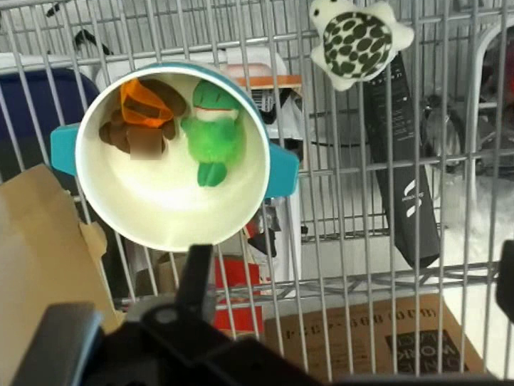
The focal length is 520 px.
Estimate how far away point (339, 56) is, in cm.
33.8
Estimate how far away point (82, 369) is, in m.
0.099
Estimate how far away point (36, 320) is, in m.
0.370
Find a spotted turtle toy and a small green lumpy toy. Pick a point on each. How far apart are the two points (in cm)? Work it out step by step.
Spotted turtle toy: pixel (364, 37), depth ≈ 33.0 cm
Small green lumpy toy: pixel (212, 126), depth ≈ 34.4 cm
Gap across the image ≈ 11.2 cm
Depth gap = 34.4 - 33.0 = 1.4 cm
Total distance = √(gap across the image² + depth gap²) = √(11.2² + 1.4²) = 11.3 cm
